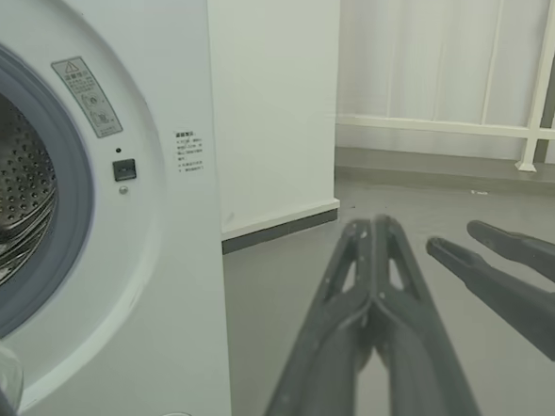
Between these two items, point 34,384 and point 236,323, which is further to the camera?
point 236,323

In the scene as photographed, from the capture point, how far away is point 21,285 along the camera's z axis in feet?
1.762

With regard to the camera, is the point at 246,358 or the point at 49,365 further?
the point at 246,358

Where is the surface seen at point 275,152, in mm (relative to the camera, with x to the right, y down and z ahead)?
(-4, -158, 1342)

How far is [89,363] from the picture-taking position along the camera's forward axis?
58.7cm

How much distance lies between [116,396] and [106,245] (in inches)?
7.88

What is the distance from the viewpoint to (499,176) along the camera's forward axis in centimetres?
185.0

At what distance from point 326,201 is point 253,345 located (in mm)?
638

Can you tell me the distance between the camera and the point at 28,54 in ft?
1.526

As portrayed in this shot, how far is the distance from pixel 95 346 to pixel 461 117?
1727mm

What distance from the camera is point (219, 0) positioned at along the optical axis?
1.113 metres

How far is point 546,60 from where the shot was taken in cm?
165.0

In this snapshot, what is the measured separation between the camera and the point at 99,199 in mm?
546

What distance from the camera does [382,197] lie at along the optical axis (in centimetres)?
168.8

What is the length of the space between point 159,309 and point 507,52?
5.563 feet

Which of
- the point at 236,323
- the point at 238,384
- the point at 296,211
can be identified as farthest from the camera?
the point at 296,211

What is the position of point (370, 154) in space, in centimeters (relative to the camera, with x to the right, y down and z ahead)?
(40.3, -23.5, 201.2)

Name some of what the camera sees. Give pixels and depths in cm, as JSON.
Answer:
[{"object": "machine", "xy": [160, 272], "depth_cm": 59.2}]
